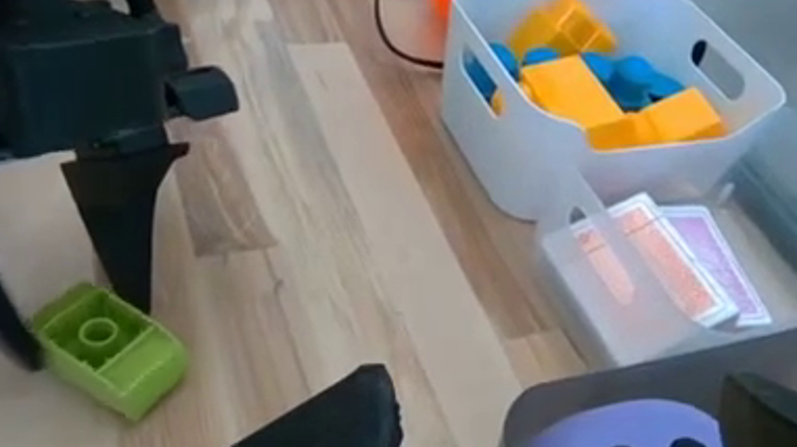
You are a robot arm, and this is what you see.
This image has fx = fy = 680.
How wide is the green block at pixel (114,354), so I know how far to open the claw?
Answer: 4 cm
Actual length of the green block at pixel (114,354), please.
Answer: 6 cm
